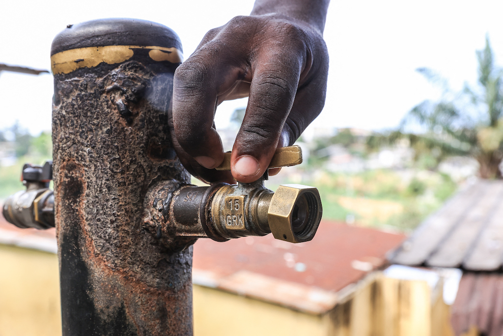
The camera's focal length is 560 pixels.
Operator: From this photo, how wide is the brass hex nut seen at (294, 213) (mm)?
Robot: Somewhere near 31 millimetres.
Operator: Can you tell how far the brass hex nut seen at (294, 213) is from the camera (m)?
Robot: The depth is 0.302 metres.
